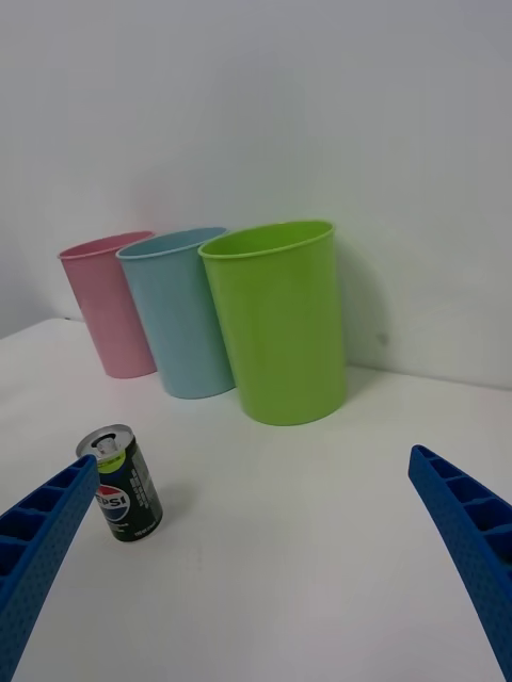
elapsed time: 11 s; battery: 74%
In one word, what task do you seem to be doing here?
Sorting

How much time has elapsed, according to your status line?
11 seconds

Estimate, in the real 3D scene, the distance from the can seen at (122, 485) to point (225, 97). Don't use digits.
Five hundred millimetres.

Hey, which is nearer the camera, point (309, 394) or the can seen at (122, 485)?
The can seen at (122, 485).

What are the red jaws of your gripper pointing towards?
The jaws are blue, not red.

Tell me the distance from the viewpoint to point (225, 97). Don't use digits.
Five hundred fifty-seven millimetres.

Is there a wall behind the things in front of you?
Yes, there is a wall behind them.

